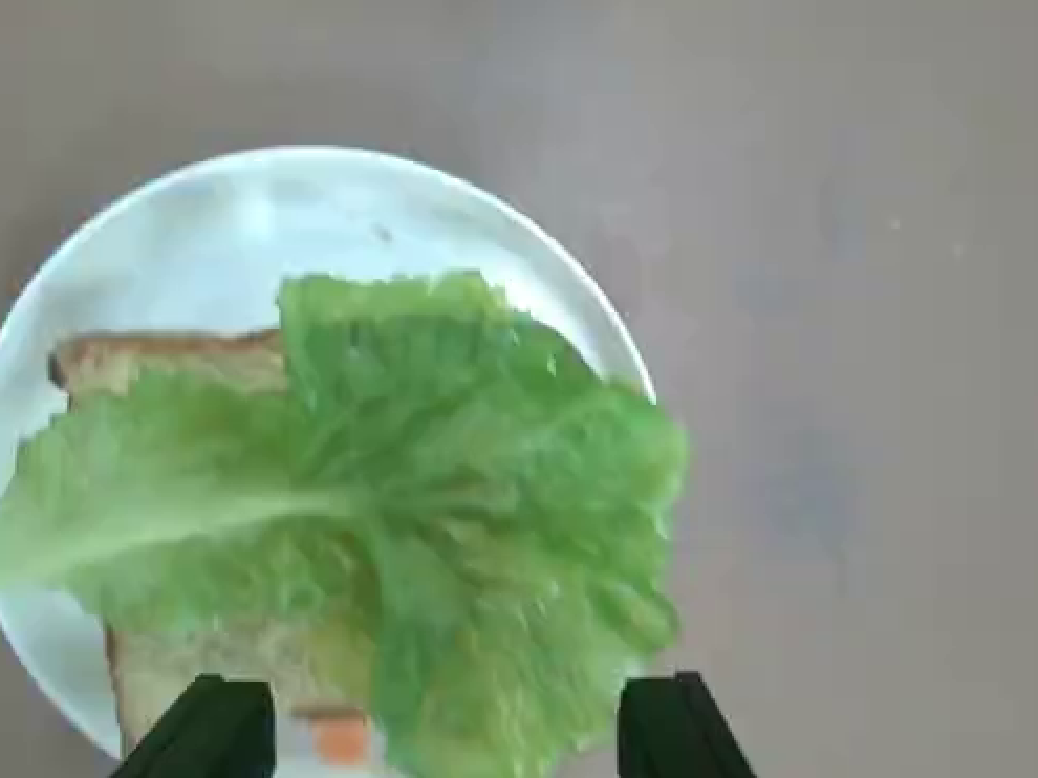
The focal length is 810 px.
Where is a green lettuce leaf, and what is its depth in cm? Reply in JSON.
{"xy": [451, 498], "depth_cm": 19.2}
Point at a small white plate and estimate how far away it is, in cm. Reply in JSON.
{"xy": [191, 252], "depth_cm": 21.0}
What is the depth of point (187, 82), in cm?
21.3
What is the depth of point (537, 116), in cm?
22.0
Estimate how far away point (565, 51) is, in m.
0.217
